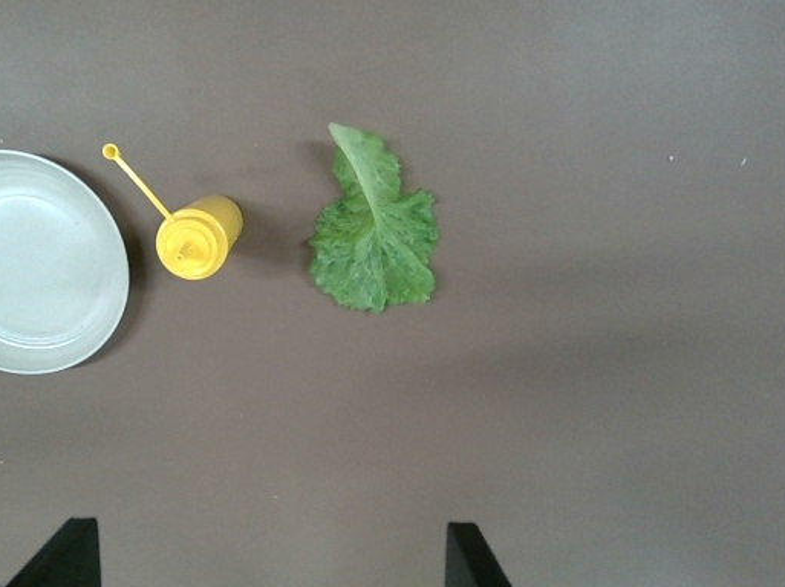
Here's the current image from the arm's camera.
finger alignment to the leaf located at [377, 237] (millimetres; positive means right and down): +65, -90
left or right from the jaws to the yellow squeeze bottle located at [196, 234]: left
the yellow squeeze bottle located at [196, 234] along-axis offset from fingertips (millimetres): 230
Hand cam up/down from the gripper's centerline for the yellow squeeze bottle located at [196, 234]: up
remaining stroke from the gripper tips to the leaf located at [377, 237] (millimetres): 356
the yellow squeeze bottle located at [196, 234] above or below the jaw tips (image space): above
